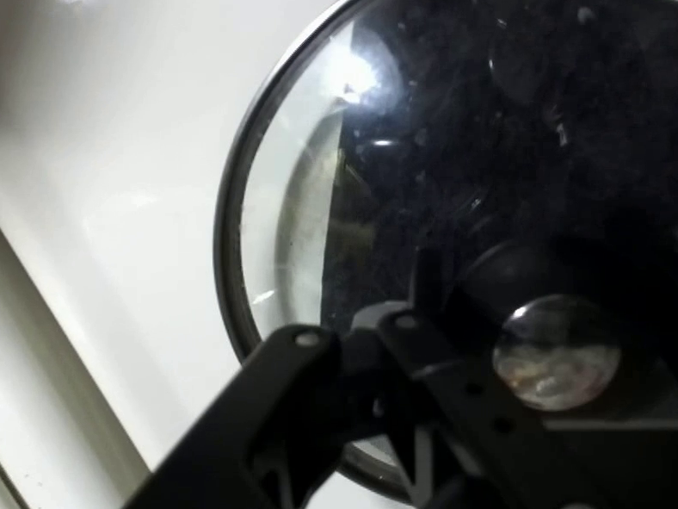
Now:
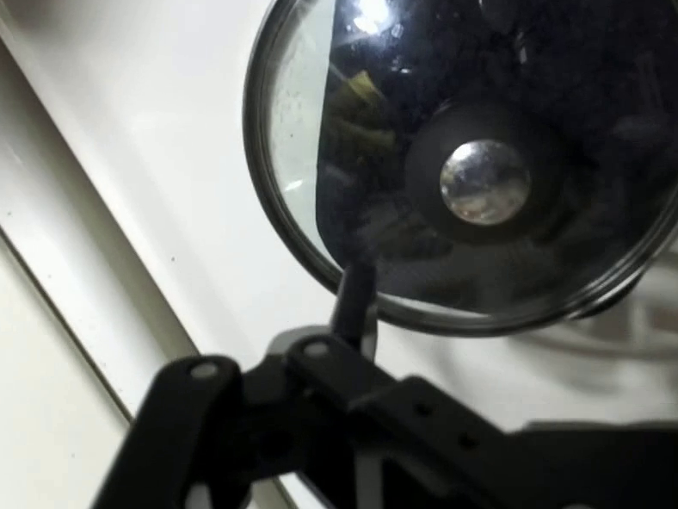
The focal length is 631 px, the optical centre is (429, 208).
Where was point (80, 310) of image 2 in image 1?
[27, 464]
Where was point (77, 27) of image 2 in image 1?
[35, 122]
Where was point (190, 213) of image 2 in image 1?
[166, 340]
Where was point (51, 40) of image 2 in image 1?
[3, 137]
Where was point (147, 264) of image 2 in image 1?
[112, 404]
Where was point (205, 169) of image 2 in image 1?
[185, 287]
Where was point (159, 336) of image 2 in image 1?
[125, 493]
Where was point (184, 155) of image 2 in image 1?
[160, 271]
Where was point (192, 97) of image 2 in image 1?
[171, 202]
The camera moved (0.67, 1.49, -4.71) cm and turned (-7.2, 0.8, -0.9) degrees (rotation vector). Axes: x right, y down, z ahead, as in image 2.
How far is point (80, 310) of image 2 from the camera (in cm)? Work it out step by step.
Same point in image 1: (27, 464)
Lens distortion: small
Corrected for the turn = (27, 464) rotated by (7.2, -0.8, 0.9) degrees = (28, 371)
Shift in y = 371 − 310 = 61 px
Pixels from centre = 371 − 208 = 163 px
Depth = (focal length × move down − pixels from centre × move ahead) ÷ shift = (631 × 1.49 − 163 × (-4.71)) ÷ 61 = (940.19 − (-767.73)) ÷ 61 = 1707.92 ÷ 61 = 28.0 cm
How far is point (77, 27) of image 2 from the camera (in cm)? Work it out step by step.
Same point in image 1: (35, 122)
Lens distortion: small
Corrected for the turn = (35, 122) rotated by (7.2, -0.8, 0.9) degrees = (14, 32)
Shift in x = 14 − 77 = -63 px
Pixels from centre = 14 − 429 = -415 px
Depth = (focal length × move right − pixels from centre × move ahead) ÷ shift = (631 × 0.67 − (-415) × (-4.71)) ÷ (-63) = (422.77 − 1954.65) ÷ (-63) = -1531.88 ÷ (-63) = 24.3 cm
